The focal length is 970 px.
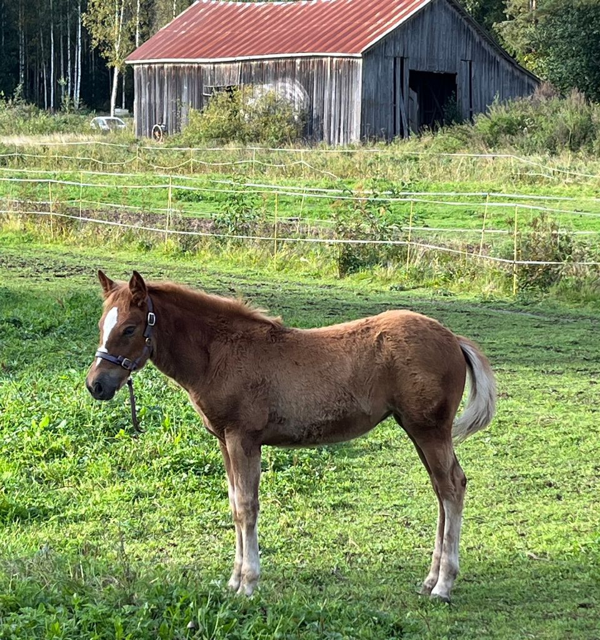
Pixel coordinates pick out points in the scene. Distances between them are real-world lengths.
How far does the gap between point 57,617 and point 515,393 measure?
6376 millimetres

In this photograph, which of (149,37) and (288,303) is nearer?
(288,303)

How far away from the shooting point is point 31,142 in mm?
36438

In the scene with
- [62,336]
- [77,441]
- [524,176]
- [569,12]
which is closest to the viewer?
[77,441]

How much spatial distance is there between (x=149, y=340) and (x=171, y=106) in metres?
34.8

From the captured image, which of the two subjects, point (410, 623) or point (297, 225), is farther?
point (297, 225)

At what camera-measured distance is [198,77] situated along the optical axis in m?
37.8

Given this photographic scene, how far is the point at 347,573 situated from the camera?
5.64 metres

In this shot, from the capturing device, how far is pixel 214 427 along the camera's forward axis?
5.32 meters

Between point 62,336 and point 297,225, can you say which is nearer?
point 62,336

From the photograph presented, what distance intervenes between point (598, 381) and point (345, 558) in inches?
202

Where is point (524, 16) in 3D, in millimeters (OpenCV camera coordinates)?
(10319, -13921, 44750)

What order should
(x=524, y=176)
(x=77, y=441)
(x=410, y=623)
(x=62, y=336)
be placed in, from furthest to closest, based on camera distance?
(x=524, y=176) > (x=62, y=336) > (x=77, y=441) > (x=410, y=623)

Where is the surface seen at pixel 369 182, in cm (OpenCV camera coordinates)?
(166, -330, 2336)

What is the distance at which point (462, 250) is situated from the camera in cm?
1600

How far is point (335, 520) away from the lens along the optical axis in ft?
21.6

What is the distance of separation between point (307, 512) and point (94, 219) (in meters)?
14.9

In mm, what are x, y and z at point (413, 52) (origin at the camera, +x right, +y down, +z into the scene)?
(4009, -9454, 34438)

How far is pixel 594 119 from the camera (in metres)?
28.4

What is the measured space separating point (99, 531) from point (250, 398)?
1.84 meters

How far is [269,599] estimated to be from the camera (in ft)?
15.4

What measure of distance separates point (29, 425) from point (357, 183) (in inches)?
636

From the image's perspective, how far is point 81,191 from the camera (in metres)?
21.1
